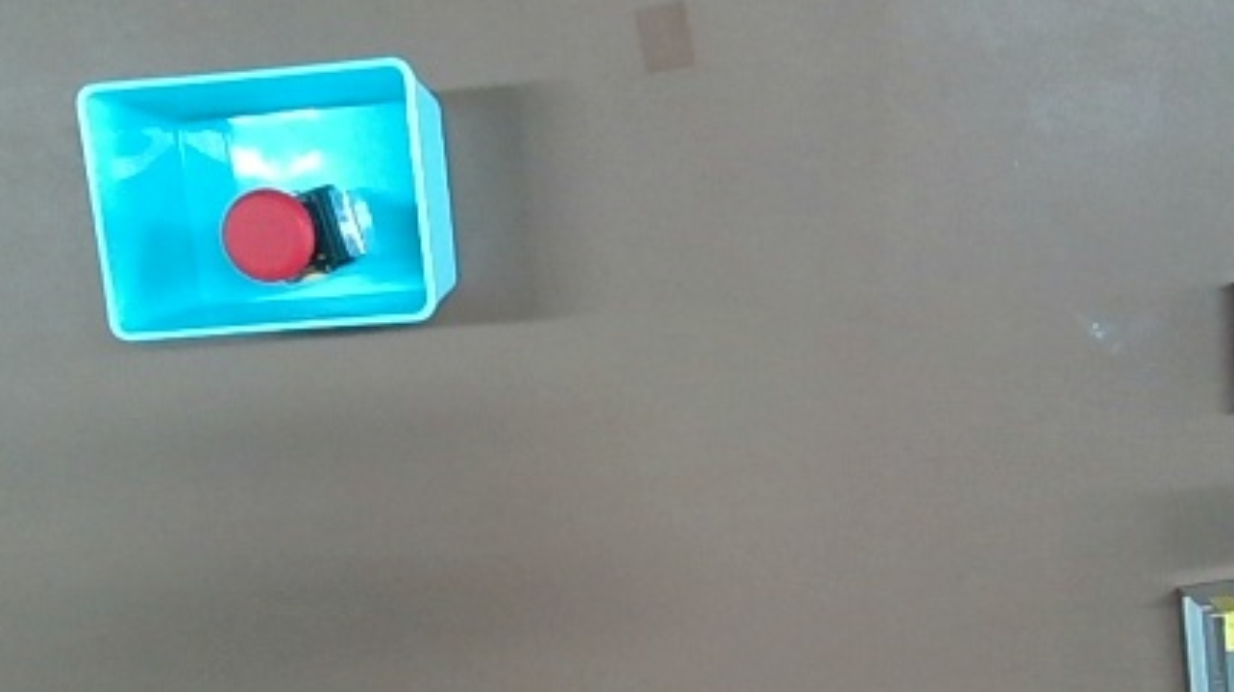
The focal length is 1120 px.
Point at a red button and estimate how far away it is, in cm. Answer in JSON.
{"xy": [266, 232], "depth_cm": 46.2}
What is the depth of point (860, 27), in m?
0.510
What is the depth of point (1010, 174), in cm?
51.7
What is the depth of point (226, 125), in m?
0.534
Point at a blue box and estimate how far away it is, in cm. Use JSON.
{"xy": [177, 145], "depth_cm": 53.2}
